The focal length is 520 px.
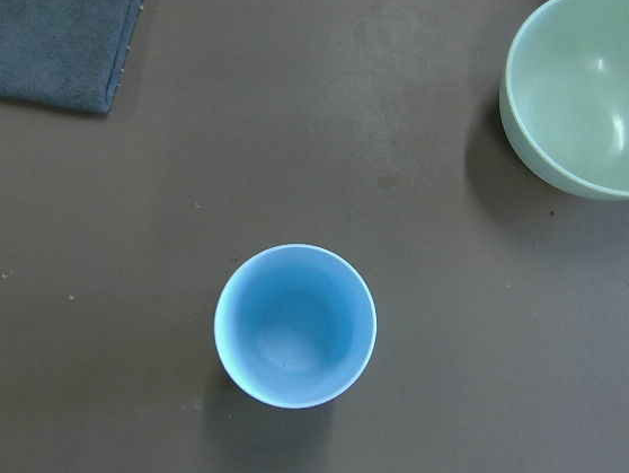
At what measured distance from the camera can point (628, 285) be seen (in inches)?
13.35

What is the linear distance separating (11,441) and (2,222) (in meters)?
0.137

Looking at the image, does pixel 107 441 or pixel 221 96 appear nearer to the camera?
pixel 107 441

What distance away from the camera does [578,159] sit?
0.351 meters

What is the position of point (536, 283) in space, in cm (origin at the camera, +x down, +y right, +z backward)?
(3.1, 14.3, -33.8)

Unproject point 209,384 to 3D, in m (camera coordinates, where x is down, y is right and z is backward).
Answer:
(0.091, -0.065, -0.320)

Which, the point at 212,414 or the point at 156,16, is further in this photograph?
the point at 156,16

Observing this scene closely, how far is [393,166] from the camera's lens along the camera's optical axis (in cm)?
35.3

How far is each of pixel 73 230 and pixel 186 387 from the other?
4.96 inches

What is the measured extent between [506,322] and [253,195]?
0.599 feet

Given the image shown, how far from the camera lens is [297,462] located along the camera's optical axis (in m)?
0.311

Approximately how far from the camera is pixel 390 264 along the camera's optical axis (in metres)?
0.339

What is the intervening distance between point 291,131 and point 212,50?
83 mm

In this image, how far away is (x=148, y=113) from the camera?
0.357 m

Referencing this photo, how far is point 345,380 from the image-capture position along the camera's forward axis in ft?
0.814

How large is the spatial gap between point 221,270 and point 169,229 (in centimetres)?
4.4

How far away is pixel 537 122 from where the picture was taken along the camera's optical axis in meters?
0.355

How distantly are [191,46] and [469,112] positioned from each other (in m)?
0.201

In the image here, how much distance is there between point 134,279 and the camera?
0.332 metres

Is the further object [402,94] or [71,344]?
[402,94]

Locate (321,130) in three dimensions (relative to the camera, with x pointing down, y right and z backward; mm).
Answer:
(-73, 5, -358)
